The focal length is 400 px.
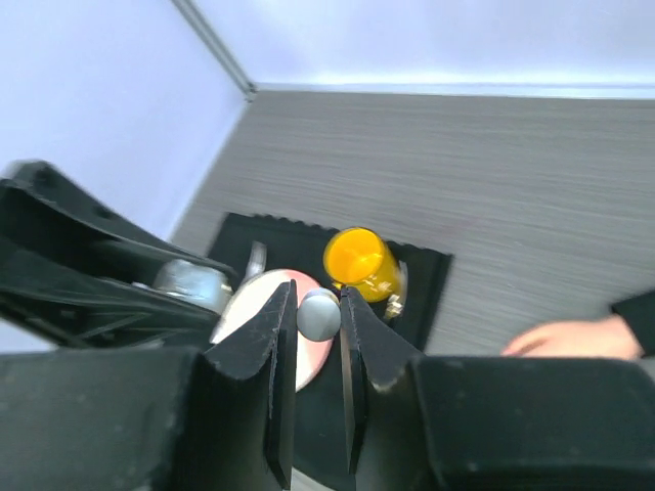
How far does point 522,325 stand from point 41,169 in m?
0.52

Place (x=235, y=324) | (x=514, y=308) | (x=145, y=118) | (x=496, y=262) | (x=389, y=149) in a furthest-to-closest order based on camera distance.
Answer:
1. (x=145, y=118)
2. (x=389, y=149)
3. (x=235, y=324)
4. (x=496, y=262)
5. (x=514, y=308)

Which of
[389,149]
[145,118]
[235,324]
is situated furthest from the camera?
[145,118]

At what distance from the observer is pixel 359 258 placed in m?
0.63

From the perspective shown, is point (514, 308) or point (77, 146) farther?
point (77, 146)

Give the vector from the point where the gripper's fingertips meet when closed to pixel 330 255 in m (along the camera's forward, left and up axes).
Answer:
(0.429, -0.004, 0.003)

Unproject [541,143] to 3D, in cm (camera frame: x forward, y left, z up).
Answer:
(61.3, -32.8, 15.6)

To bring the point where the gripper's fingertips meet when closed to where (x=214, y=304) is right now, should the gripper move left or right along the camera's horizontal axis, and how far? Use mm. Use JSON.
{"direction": "left", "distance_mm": 63}

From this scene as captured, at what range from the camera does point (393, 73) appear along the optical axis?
79.9 centimetres

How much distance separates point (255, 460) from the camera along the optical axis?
0.203 feet

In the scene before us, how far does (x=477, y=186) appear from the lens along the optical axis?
626mm

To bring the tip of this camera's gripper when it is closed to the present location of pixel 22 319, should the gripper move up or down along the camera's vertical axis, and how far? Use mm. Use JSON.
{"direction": "down", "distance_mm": 22}

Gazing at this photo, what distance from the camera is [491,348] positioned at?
0.52 m

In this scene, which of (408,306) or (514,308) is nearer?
(514,308)

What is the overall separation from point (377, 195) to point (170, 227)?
48.5 cm

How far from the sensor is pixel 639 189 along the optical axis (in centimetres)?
52.7

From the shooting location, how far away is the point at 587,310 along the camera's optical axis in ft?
1.61

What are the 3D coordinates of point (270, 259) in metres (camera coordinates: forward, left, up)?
(0.726, 0.105, -0.026)

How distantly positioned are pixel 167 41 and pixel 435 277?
74.5 centimetres

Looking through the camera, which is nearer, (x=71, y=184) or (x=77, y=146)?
(x=71, y=184)

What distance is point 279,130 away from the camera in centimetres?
88.4

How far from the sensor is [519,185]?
0.60 metres

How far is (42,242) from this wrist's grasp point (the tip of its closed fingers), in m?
0.17

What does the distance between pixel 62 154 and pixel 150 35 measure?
1.002 feet

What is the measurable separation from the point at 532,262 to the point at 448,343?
15.9cm

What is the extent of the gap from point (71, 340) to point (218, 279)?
92mm

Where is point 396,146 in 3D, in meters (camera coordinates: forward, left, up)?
(0.728, -0.123, 0.178)
